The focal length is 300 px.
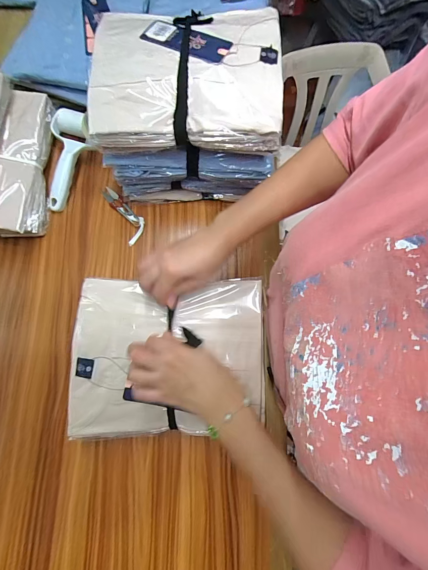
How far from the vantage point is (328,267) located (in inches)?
8.73

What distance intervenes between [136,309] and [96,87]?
292mm

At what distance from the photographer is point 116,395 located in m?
0.38

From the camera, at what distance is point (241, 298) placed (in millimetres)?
411

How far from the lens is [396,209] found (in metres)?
0.18

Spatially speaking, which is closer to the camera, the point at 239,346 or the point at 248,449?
the point at 248,449

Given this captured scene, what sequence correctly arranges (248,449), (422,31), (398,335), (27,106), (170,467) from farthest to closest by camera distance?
(422,31) > (27,106) > (170,467) > (248,449) > (398,335)

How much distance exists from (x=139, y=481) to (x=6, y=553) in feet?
0.66

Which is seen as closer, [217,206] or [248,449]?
[248,449]

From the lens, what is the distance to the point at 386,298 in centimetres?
18.9

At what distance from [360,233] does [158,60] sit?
0.36 m

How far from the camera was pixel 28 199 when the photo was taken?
1.590 ft

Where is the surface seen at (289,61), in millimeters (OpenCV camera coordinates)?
(196, -581, 770)

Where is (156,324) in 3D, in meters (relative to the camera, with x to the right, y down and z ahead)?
(-0.078, 0.053, 0.398)

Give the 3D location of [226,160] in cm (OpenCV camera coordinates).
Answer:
(1.9, -18.8, 44.7)

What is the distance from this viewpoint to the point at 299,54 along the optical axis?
764mm

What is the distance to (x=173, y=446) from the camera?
0.46 m

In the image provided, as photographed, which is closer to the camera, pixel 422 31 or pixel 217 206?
pixel 217 206

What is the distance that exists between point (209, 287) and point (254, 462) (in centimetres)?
21.9

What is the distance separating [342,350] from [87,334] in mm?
322

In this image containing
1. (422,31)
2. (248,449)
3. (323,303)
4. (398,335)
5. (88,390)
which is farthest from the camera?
(422,31)

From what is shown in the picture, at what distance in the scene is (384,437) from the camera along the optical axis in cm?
16.7

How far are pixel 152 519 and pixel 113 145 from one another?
0.54 meters
